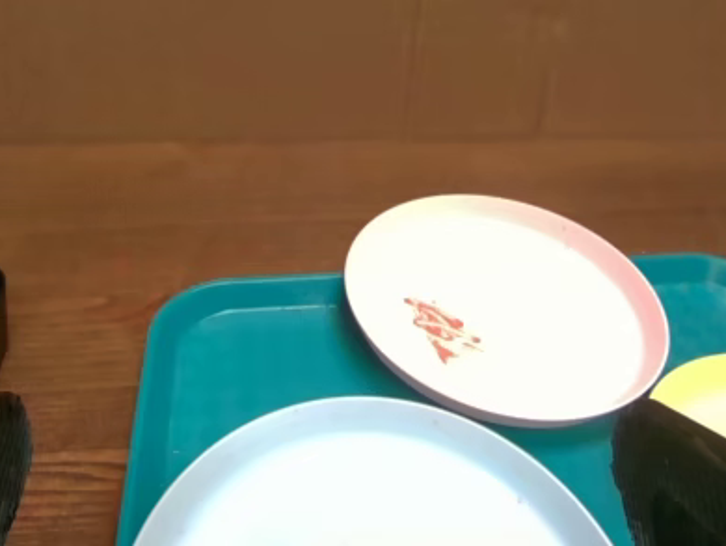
Verify: width of the plate at column 510, row 313 > 30 centimeters? (yes/no)
Answer:
No
What's the as-the-crow-flies distance from the teal tray at column 257, row 349 to the plate at column 510, row 313 in cm? Round it.
Answer:
~16 centimeters
